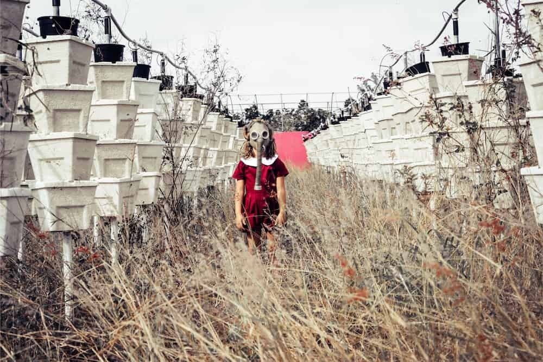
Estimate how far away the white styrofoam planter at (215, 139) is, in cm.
1029.7
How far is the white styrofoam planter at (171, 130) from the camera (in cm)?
620.1
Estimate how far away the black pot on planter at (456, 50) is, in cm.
460.5
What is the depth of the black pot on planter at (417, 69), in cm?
511.3
